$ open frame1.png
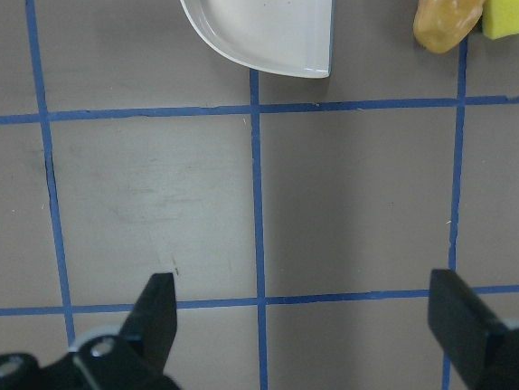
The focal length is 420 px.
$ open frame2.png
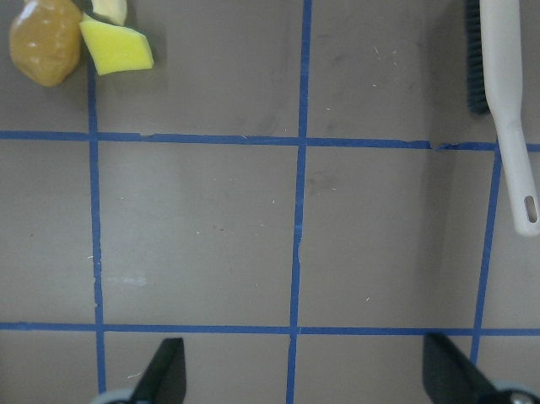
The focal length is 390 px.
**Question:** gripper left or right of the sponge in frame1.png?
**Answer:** left

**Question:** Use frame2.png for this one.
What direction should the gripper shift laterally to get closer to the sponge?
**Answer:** left

